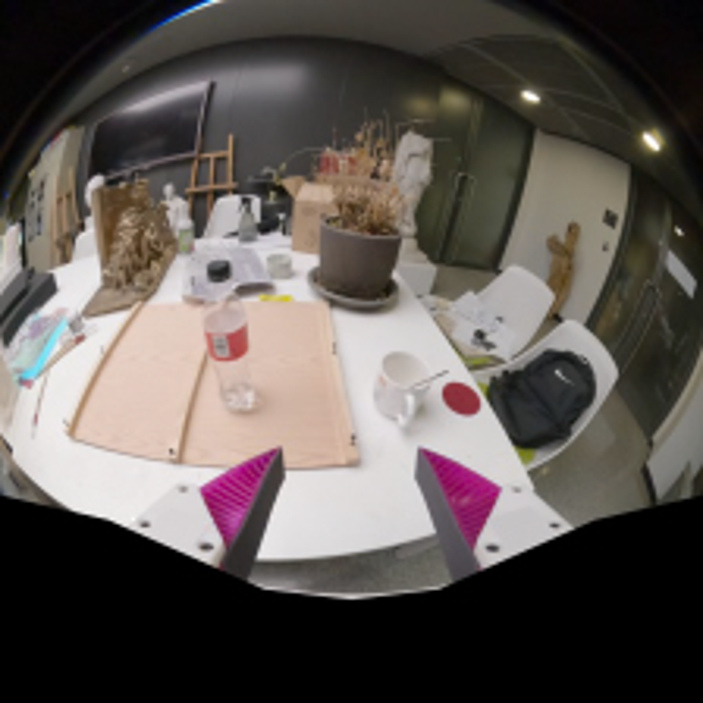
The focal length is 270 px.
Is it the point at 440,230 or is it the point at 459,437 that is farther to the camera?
the point at 440,230

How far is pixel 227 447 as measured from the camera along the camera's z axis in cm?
36.3

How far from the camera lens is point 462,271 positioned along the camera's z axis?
3477 mm

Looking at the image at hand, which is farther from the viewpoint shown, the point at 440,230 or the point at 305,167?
the point at 440,230

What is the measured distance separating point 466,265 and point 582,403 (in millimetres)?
3260

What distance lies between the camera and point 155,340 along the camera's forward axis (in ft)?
1.67

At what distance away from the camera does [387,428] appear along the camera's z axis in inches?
17.57

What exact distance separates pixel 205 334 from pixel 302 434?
0.21 metres

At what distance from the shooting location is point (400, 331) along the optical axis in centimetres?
68.2

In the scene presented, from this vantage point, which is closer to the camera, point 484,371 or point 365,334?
point 365,334

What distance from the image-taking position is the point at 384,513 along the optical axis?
0.33m

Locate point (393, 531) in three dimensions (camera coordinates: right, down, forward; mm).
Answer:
(55, 245, 307)

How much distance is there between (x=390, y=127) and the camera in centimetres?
200.7

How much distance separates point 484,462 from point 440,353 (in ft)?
0.97

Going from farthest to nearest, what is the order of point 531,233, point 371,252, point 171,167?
point 531,233, point 171,167, point 371,252

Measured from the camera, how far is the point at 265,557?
0.831 ft

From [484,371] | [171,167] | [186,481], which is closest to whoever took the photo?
[186,481]

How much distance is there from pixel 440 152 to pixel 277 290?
2963 millimetres

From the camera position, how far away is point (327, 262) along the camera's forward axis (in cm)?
68.7

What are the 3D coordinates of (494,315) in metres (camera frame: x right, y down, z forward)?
(0.782, -0.192, 1.372)

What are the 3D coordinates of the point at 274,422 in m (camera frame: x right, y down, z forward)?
(-0.126, 0.115, 0.416)

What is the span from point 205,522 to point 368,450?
0.36 meters

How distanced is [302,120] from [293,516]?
2787 mm
